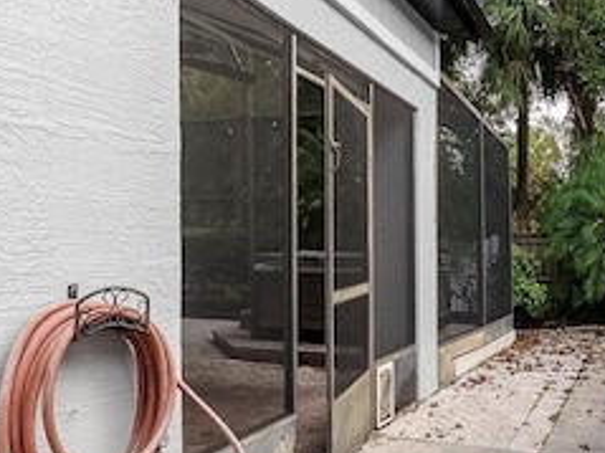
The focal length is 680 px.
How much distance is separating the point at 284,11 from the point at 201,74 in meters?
0.77

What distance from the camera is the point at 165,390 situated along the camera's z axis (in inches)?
98.6

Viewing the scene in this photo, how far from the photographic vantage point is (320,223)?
3.82m

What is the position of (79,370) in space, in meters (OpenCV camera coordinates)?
(-0.68, 0.46, 2.34)

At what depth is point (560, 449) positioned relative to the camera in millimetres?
3967

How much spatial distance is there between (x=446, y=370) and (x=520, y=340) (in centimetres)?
320

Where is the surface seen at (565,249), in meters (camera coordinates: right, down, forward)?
(3.77, 0.32, 9.23)

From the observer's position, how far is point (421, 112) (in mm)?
5804

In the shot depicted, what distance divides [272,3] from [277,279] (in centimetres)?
135

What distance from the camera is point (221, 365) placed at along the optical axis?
10.3ft

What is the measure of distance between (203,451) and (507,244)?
668cm

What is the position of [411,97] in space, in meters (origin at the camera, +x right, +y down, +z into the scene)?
(0.92, -1.05, 5.55)

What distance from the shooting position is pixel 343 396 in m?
3.87

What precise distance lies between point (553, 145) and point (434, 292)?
1389cm

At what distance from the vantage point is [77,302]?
89.0 inches

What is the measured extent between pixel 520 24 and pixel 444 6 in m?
5.27

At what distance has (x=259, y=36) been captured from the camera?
3.44 meters

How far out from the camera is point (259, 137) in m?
3.39
